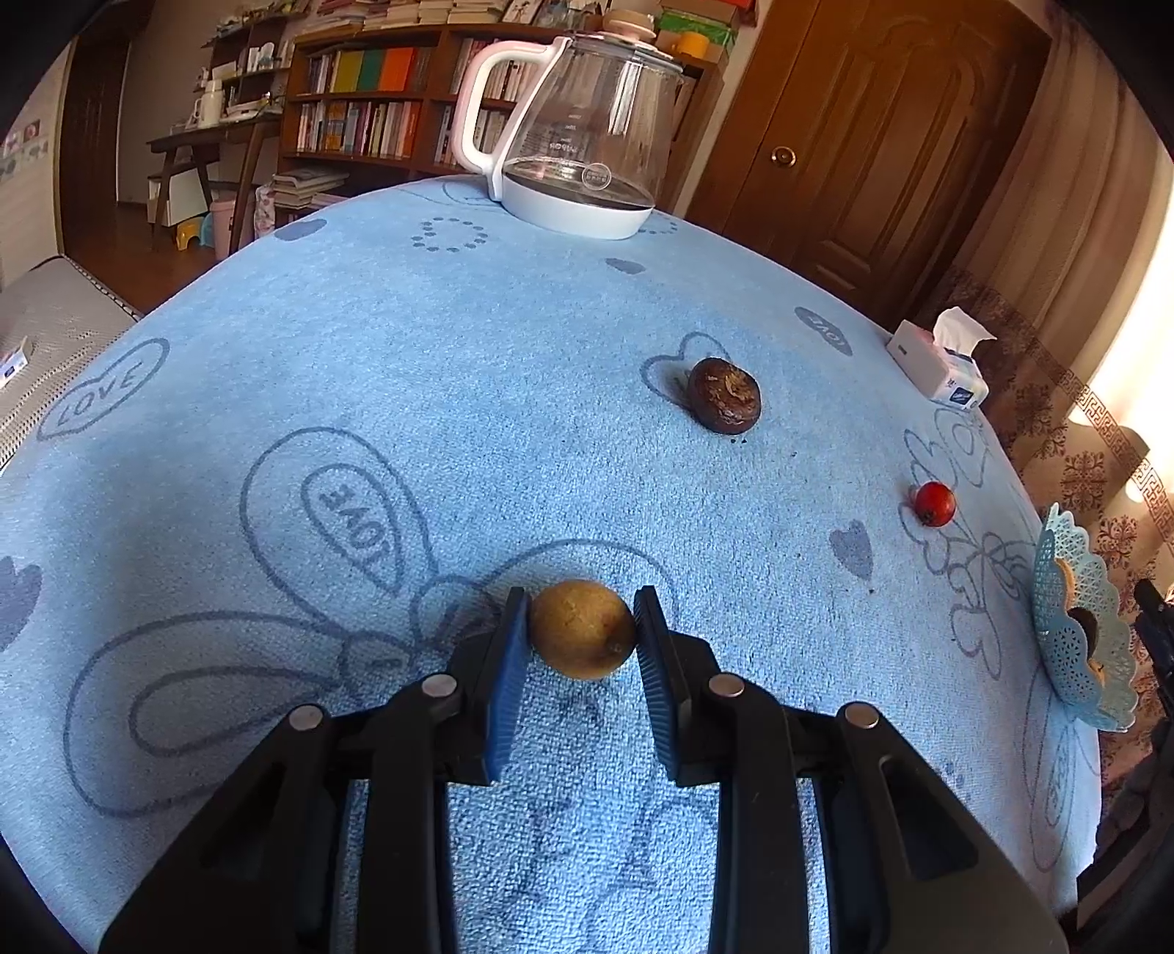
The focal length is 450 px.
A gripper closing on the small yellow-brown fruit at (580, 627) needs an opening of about 0.028 m.
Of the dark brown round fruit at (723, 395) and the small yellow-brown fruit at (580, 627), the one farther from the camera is the dark brown round fruit.
